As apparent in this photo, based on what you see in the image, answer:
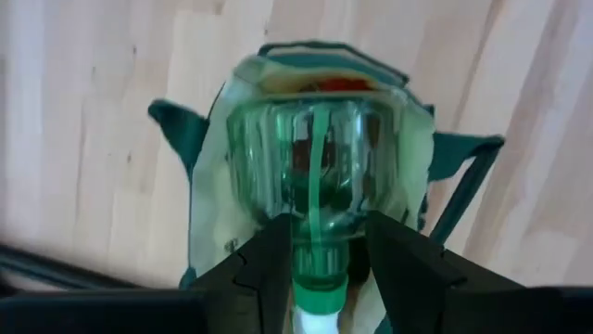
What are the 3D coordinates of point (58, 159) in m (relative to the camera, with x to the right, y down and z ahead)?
(-0.266, -0.012, 0.329)

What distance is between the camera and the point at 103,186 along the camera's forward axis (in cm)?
32.8

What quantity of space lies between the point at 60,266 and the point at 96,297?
414 millimetres

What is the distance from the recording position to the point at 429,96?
268 millimetres

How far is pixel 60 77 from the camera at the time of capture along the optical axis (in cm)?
31.2

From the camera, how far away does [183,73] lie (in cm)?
29.4

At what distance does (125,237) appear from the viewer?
0.336 meters

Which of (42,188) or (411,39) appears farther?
(42,188)

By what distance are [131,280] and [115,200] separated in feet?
0.317

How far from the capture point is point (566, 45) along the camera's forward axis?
247 millimetres

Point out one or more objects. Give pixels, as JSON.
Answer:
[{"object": "green spray bottle", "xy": [310, 167]}]

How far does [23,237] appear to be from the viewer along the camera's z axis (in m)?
0.355

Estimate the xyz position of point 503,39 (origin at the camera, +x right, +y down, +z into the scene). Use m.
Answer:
(0.174, -0.111, 0.252)

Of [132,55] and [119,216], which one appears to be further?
[119,216]

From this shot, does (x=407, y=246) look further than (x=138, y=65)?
No

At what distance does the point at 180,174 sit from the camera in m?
0.314

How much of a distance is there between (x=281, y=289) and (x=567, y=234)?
31.9 cm

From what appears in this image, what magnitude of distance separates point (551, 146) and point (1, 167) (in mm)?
569
